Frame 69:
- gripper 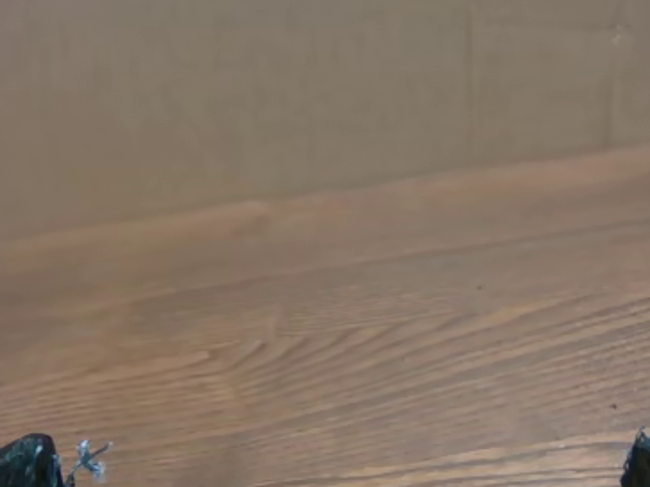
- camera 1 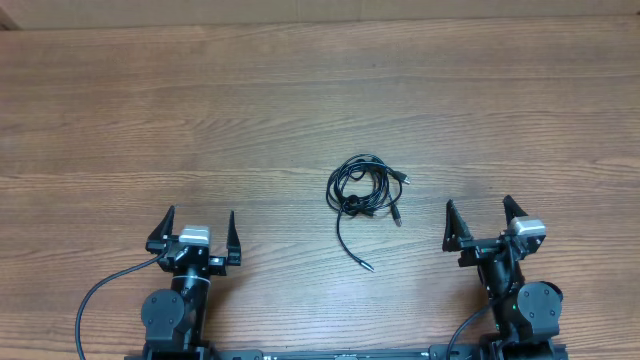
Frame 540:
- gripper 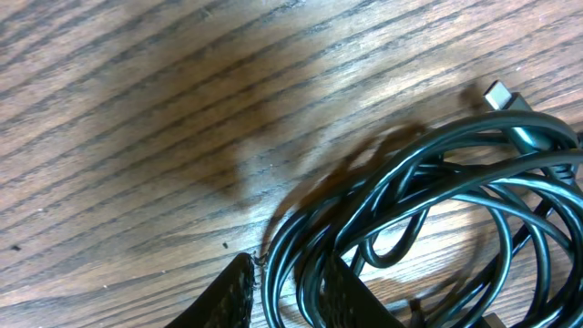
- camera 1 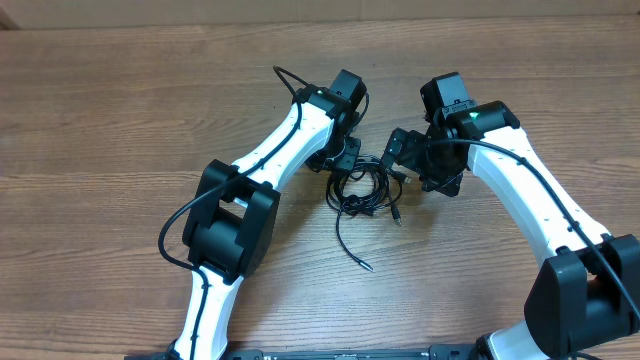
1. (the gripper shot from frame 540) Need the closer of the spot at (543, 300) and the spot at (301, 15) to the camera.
the spot at (301, 15)
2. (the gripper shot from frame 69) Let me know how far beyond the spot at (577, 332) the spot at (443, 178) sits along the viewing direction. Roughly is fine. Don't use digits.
twenty-four centimetres
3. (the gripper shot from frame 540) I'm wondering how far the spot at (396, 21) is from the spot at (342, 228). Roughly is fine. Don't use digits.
seven centimetres
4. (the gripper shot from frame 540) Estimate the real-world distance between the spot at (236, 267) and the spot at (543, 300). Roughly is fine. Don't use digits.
twelve centimetres
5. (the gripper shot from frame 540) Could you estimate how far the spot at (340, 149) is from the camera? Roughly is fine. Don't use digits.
eleven centimetres
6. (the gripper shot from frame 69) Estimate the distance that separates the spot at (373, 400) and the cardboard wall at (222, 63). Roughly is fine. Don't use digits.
thirty-seven centimetres
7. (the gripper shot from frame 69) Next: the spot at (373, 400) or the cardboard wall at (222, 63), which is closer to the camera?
the spot at (373, 400)
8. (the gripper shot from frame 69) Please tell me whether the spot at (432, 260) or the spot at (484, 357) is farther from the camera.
the spot at (432, 260)
